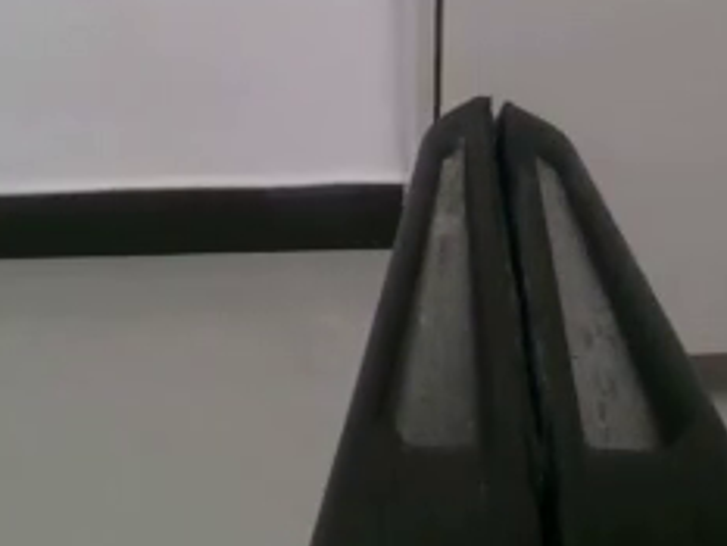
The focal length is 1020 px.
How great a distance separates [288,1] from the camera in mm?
855

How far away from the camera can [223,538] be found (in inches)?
32.19

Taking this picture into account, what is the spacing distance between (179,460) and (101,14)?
0.381 meters

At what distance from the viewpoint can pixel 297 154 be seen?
957 mm

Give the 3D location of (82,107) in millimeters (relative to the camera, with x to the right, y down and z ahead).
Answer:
(-254, -151, 915)

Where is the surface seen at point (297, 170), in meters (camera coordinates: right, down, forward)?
(-0.064, -0.100, 0.969)

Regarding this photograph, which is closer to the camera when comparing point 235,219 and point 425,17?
point 425,17

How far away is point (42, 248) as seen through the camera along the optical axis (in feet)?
3.265

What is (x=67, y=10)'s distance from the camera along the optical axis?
854 millimetres

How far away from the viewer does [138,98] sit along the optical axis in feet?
2.992

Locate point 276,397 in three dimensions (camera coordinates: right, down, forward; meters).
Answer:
(-0.077, 0.107, 0.906)

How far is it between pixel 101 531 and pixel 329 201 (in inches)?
14.16

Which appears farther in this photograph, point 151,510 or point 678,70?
point 151,510

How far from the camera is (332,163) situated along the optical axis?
0.966 m

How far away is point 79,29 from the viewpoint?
34.13 inches

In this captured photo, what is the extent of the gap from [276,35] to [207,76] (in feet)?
0.245

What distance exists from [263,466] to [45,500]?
0.175 meters

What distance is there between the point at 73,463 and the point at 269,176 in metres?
0.309

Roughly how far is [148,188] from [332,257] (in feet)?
0.623

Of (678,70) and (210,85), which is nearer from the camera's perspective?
(678,70)

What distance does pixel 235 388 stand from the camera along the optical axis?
0.911 metres
